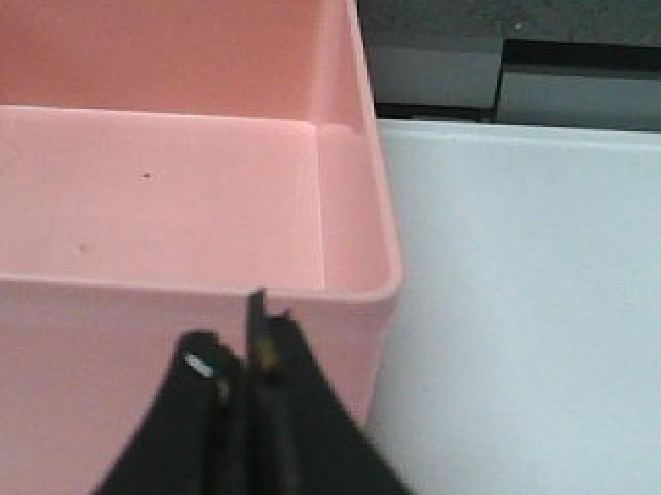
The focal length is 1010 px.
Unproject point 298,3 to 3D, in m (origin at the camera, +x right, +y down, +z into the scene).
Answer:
(-0.017, -0.134, 0.546)

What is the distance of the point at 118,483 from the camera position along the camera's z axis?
0.269 ft

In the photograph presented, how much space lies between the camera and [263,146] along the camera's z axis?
0.56 m

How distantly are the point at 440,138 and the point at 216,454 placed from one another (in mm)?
516

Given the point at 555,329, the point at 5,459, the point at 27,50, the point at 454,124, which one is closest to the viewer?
the point at 5,459

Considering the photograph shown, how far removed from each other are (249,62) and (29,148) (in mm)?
132

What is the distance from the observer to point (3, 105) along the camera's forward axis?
1.870ft

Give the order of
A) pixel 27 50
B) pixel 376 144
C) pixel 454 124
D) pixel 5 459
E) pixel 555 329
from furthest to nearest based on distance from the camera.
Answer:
pixel 454 124, pixel 27 50, pixel 555 329, pixel 376 144, pixel 5 459

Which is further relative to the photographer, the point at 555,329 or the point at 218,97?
the point at 218,97

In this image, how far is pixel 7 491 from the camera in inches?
12.73

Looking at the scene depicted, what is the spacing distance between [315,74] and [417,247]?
13.2 cm

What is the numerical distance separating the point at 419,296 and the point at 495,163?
0.14 metres

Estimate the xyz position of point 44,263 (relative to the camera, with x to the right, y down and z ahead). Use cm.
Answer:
(-12.9, 0.8, 44.9)

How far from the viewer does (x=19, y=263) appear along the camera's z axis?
1.467 ft

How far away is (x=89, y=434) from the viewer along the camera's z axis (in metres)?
0.31

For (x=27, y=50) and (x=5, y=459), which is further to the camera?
(x=27, y=50)

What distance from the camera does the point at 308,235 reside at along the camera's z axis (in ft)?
1.61

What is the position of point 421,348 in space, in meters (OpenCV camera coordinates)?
(0.037, 0.041, 0.430)

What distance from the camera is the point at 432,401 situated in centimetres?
40.4

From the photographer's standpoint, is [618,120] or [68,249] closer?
[68,249]

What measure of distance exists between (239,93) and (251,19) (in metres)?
0.05

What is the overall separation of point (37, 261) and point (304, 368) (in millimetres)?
369

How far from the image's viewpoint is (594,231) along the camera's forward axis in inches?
20.59
